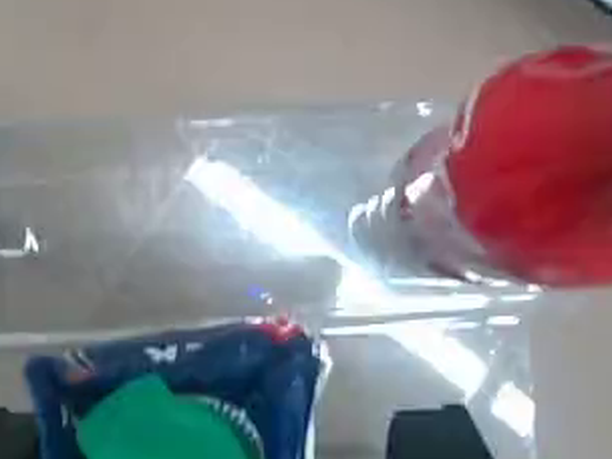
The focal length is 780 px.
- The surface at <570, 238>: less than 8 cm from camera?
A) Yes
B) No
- B)
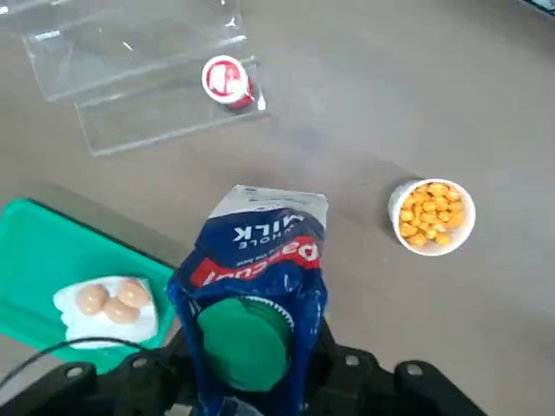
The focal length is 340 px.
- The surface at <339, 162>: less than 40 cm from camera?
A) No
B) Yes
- A)
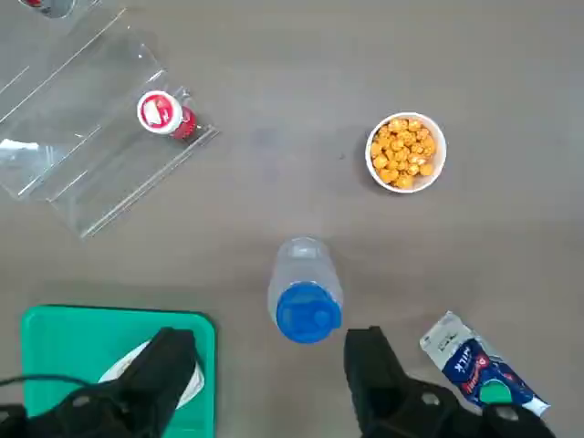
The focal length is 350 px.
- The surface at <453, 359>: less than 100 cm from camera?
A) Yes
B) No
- A)
